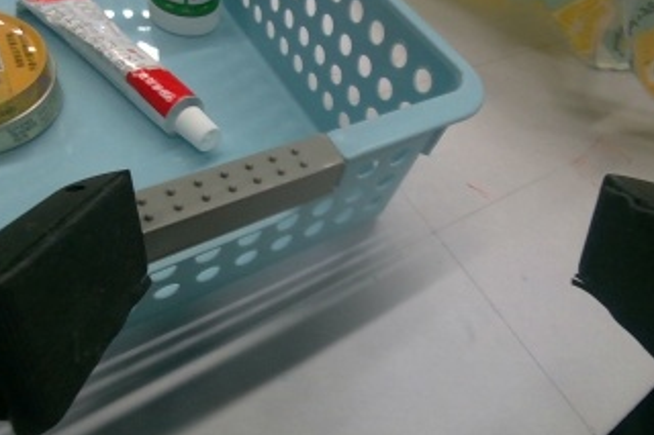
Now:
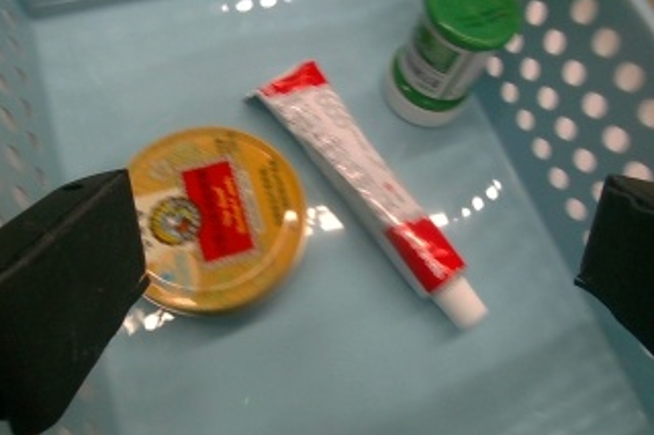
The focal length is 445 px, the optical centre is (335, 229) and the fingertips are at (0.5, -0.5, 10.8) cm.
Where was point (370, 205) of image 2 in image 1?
[112, 59]
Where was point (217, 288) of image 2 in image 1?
out of view
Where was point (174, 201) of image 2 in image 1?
out of view
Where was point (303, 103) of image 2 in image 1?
[61, 4]
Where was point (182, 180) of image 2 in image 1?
out of view
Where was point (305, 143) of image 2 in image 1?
[60, 29]
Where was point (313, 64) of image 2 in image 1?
out of view
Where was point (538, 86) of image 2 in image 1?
out of view
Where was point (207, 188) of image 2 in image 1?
out of view
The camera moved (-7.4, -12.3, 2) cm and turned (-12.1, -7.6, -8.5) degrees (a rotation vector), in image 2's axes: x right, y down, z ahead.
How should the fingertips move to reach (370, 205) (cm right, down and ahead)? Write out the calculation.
In image 1: (112, 59)
Lens distortion: small
With the camera's turn undone = (112, 59) rotated by (12.1, 7.6, 8.5) degrees = (196, -77)
Shift in y = -77 - 205 = -282 px
Pixels from centre = -77 - 229 = -306 px
Depth = (focal length * move down - pixels from centre * move ahead) / shift = (445 * (-12.3) - (-306) * 2) / (-282) = (-5473.5 - (-612)) / (-282) = -4861.5 / (-282) = 17.2 cm
Right of the camera = (x - centre x) * depth / focal length = (370 - 335) * 17.2 / 445 = 1.4 cm
Down from the camera = (y - centre y) * depth / focal length = (205 - 229) * 17.2 / 445 = -0.9 cm
Offset = (right, down, depth) - fingertips = (1.4, -0.9, 17.2) - (0.5, -0.5, 10.8) = (0.9, -0.4, 6.4) cm
Between the fingers? no
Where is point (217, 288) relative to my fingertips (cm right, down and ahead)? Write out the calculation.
In image 1: out of view, so can't triangulate
Depth ~ 15.0 cm
Right of the camera = (x - centre x) * depth / focal length = (217 - 335) * 15.0 / 445 = -4.0 cm
Down from the camera = (y - centre y) * depth / focal length = (288 - 229) * 15.0 / 445 = 2.0 cm
Offset = (right, down, depth) - fingertips = (-4.0, 2.0, 15.0) - (0.5, -0.5, 10.8) = (-4.5, 2.5, 4.2) cm
Between the fingers? no
